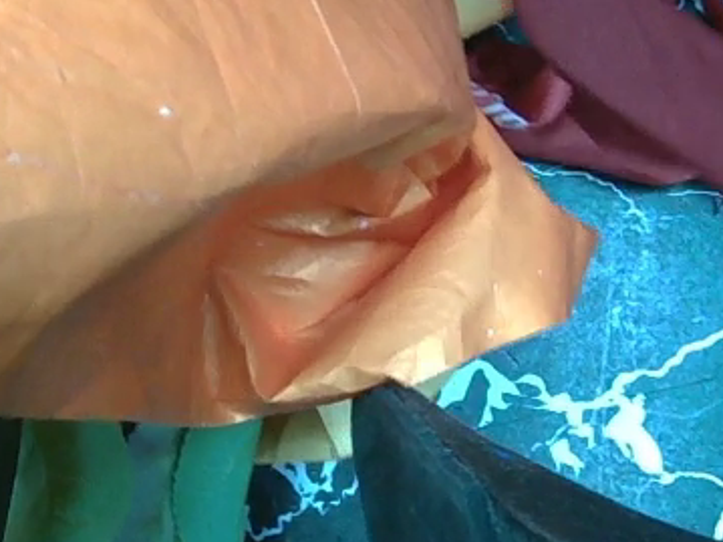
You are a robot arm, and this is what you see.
<question>Is it the case that the spot at pixel <379, 389> lies farther from the camera than the spot at pixel <89, 452>?</question>
<answer>no</answer>
<question>Which of the two, the spot at pixel <685, 266> or the spot at pixel <216, 297>, is further from the camera?</question>
<answer>the spot at pixel <685, 266></answer>
<question>Estimate, in the real 3D scene, the distance from the spot at pixel <89, 452> to the spot at pixel <685, 266>. Measure in mm.</question>
<answer>154 mm</answer>
<question>Check whether the distance from the camera to the spot at pixel <212, 321> exceeds 180 mm.</question>
<answer>no</answer>
